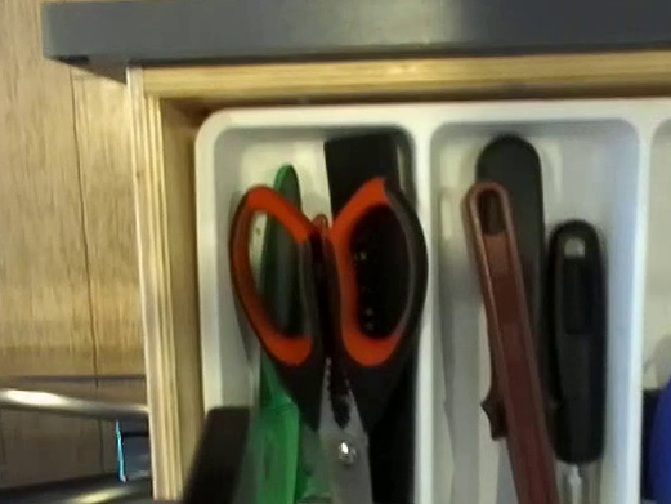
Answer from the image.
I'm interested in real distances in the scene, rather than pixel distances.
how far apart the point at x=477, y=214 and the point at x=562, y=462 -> 11.8 cm
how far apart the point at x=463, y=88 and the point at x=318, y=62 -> 5.9 cm
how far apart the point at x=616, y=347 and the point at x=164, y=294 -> 19.8 cm
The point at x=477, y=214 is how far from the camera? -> 41.4 cm
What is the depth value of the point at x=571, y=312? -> 42.5 cm
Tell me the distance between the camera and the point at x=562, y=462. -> 41.9 cm
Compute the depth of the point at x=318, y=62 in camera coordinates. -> 37.2 cm
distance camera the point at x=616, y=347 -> 41.7 cm
